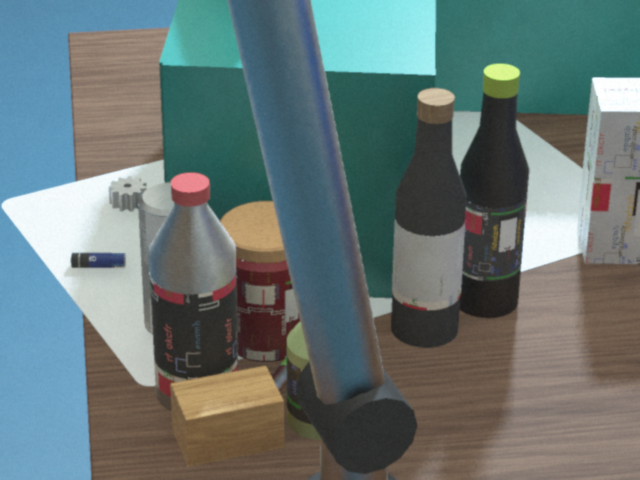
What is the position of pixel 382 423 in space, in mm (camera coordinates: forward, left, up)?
(1235, -44, -129)

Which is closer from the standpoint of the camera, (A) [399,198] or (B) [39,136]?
(A) [399,198]

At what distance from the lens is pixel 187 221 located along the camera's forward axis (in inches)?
53.96

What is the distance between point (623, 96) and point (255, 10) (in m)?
0.62

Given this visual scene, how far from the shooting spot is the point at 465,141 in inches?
72.85

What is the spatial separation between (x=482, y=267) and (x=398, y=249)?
3.56 inches

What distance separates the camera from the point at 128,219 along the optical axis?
67.34 inches

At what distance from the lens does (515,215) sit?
1.52 meters

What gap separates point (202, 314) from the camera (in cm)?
139.6

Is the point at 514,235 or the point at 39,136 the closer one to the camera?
the point at 514,235

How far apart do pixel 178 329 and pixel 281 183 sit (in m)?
0.31

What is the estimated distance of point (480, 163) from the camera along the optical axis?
1.50 meters

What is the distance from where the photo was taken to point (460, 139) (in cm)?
185.4

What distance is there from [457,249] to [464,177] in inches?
2.62

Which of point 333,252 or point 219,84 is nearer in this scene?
point 333,252

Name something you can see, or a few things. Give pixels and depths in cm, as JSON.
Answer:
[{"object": "gear", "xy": [126, 193], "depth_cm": 171.6}, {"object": "block", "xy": [227, 415], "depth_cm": 137.9}]

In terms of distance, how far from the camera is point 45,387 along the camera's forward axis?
2.83 m

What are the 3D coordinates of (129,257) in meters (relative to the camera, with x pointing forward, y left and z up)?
(1.652, 0.179, -0.016)
